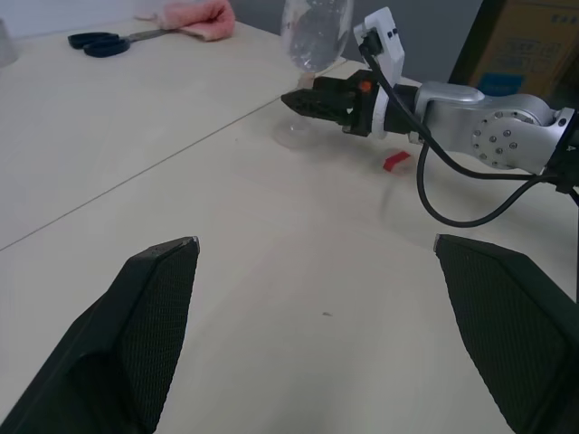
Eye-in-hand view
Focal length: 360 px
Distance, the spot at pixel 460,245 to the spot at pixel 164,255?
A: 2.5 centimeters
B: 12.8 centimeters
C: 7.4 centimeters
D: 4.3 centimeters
C

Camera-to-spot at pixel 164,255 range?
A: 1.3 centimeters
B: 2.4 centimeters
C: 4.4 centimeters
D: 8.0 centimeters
D

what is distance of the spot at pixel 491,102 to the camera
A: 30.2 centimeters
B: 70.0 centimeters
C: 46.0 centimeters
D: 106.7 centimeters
A

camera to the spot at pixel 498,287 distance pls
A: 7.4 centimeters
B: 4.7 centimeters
A

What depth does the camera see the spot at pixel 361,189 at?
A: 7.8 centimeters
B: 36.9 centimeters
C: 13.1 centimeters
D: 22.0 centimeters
B

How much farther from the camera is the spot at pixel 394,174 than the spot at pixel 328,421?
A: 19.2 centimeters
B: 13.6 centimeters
A

